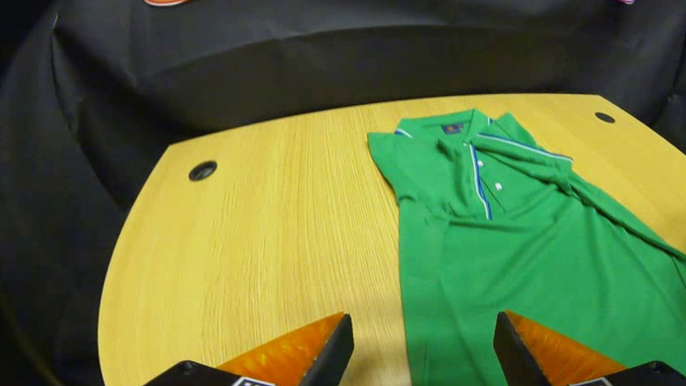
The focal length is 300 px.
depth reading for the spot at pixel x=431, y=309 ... 0.218 metres
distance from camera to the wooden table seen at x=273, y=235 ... 0.317 metres
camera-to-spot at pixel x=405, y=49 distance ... 0.485 metres
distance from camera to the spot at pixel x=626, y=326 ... 0.144 metres
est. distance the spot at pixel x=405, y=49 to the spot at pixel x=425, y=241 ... 0.420 metres
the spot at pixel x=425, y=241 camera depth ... 0.270 metres
